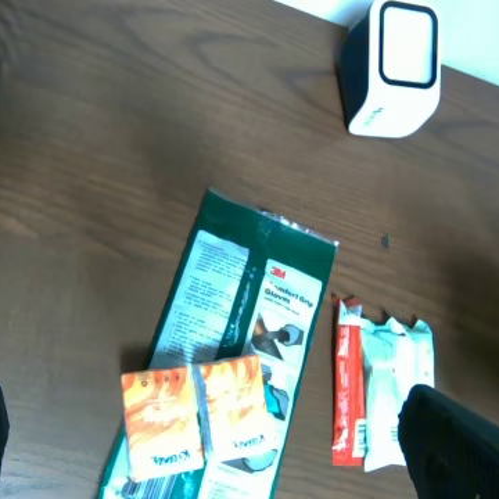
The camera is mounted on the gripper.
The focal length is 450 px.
Question: gripper has to go right for the red packet seen at (x=349, y=429)?
Answer: Yes.

Question: gripper has to go right for the green packet seen at (x=244, y=300)?
Answer: Yes.

Question: How far forward of the tool tip is the red packet seen at (x=349, y=429), along the tool axis?
Answer: 21.6cm.

